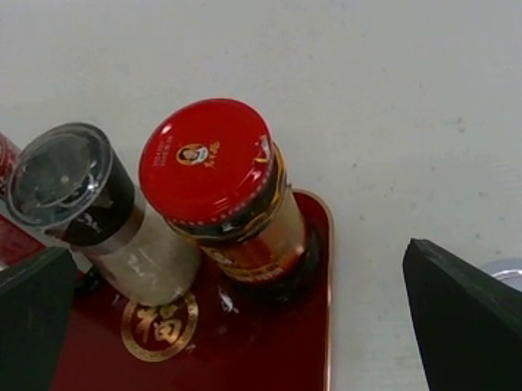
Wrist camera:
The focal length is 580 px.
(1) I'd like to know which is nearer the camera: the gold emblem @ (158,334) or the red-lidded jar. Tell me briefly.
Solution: the red-lidded jar
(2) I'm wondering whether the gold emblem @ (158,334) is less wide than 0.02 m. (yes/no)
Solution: No
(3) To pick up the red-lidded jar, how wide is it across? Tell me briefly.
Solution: It measures about 0.057 m.
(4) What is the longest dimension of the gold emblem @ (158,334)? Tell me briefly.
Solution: Estimated 0.052 m.
